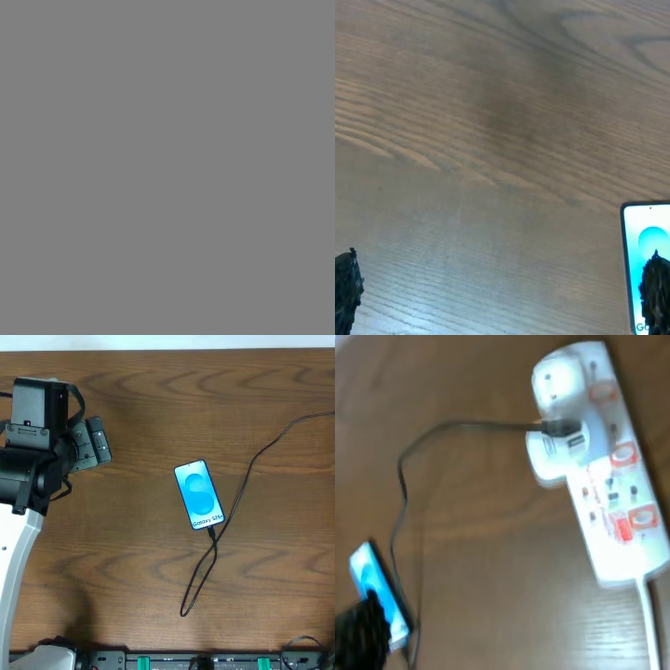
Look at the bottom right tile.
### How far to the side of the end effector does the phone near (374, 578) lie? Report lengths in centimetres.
left 23.4 centimetres

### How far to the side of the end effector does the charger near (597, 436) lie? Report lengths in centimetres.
right 5.3 centimetres

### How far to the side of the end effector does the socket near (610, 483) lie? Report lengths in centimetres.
right 7.1 centimetres

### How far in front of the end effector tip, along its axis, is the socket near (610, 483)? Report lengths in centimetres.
16.6 centimetres

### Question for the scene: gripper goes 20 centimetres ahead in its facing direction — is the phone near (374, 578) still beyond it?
yes

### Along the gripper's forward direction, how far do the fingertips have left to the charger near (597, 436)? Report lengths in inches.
5.9 inches

